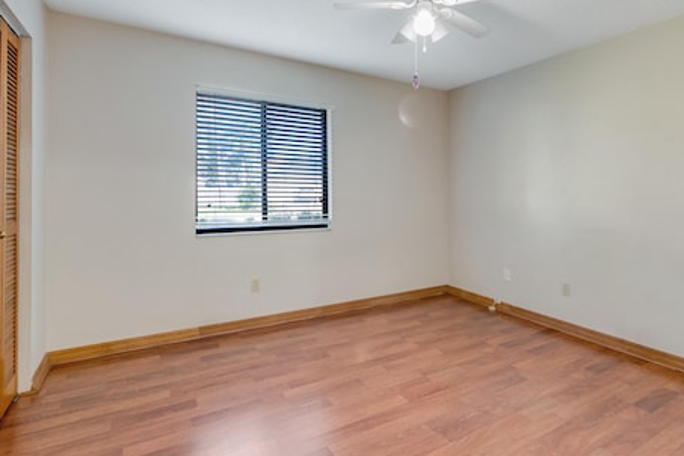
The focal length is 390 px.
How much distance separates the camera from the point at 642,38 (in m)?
2.57

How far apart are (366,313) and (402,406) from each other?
1745 mm

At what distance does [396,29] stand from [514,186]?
6.25 feet

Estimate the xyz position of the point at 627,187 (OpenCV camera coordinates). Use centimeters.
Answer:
(219, -31, 274)

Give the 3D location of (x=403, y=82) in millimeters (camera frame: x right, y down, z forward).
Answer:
(702, -1604, 4163)

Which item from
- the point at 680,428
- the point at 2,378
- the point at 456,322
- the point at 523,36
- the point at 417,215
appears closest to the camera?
the point at 680,428

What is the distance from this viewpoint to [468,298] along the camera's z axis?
432cm

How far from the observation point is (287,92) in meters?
3.59

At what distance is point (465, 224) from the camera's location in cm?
432

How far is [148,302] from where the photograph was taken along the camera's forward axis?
127 inches

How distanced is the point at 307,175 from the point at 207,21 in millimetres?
1504

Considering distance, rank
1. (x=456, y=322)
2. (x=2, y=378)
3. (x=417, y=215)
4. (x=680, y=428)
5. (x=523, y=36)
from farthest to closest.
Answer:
(x=417, y=215) → (x=456, y=322) → (x=523, y=36) → (x=2, y=378) → (x=680, y=428)

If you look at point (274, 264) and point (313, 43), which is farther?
point (274, 264)

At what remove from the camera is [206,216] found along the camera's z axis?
11.2 feet

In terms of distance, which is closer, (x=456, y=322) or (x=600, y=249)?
(x=600, y=249)

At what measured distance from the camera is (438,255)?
14.9 feet

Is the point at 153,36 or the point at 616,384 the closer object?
the point at 616,384

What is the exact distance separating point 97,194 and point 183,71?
1.12 m

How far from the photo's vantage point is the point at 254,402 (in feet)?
7.81

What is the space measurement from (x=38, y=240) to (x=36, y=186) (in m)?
0.34

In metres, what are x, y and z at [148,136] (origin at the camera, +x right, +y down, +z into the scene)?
(-1.44, -0.71, 3.13)

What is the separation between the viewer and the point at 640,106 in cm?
263

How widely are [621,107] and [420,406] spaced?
2.63 meters
